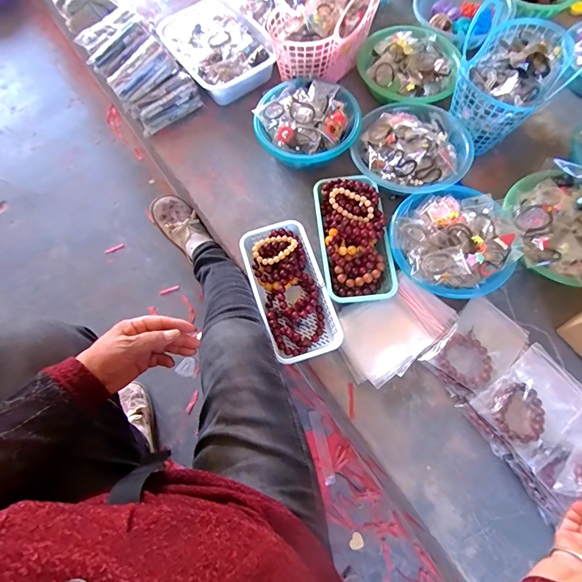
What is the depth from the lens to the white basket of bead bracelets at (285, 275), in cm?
69.1
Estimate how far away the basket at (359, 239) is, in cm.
71.0
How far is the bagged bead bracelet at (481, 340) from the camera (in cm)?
63.1
